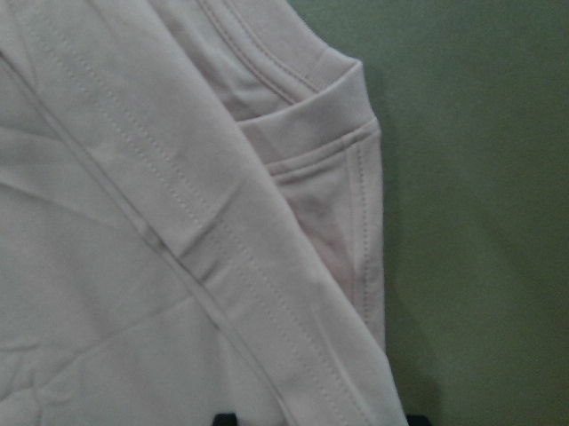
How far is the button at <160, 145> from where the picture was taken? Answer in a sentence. No button in view, so I can't say.
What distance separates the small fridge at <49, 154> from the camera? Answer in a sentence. No small fridge in view, so I can't say.
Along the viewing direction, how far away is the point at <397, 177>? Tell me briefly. Roughly 5.5 inches.
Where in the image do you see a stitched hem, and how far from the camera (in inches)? <356, 267>, 5.5 inches
